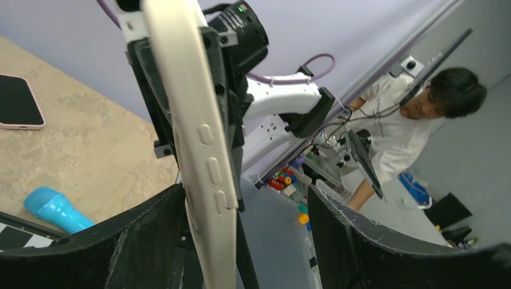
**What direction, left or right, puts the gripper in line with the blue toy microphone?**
Left

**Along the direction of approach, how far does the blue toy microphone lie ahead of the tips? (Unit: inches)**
5 inches

